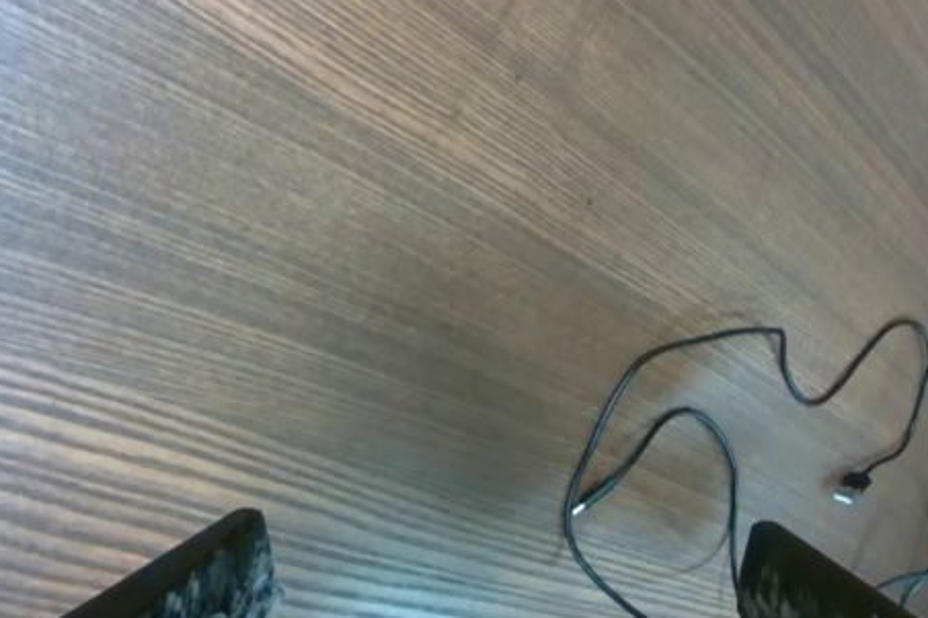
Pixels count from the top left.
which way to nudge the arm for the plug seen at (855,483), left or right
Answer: Right
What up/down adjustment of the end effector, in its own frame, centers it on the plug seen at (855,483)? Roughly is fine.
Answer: 9 in down
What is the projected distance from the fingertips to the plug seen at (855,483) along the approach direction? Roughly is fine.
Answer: 11 in
